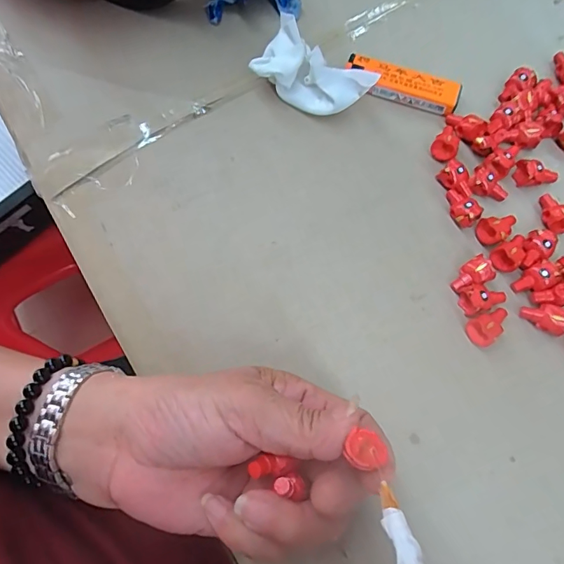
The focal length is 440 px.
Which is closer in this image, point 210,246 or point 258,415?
point 258,415

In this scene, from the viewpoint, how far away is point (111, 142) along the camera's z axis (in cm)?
31.0

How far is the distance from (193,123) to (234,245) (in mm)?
98

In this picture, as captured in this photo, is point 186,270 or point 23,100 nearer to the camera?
point 186,270

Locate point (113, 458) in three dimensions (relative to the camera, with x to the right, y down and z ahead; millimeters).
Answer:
(-75, 78, 195)

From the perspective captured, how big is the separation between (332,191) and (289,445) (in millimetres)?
170

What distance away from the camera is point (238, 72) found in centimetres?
32.1

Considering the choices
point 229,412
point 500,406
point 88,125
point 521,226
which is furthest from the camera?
point 88,125

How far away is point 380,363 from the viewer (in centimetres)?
25.8

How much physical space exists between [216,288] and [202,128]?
11.9 centimetres

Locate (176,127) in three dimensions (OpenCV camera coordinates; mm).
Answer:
(-74, -109, 312)

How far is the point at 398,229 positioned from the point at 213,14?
0.726 ft

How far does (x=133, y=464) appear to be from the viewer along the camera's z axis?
192mm

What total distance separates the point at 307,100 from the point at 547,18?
0.208 meters

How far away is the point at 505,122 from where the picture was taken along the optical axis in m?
0.296

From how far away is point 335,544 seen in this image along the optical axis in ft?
0.757

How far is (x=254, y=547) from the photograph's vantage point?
0.610 ft

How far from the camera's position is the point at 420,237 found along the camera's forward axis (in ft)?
0.930

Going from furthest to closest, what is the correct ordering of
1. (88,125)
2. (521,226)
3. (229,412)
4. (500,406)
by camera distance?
(88,125), (521,226), (500,406), (229,412)

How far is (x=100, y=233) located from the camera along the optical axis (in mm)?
294

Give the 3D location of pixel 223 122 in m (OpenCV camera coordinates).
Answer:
(-0.042, -0.114, 0.315)

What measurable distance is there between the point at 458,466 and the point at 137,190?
26.1 centimetres

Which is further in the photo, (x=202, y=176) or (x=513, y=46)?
(x=513, y=46)
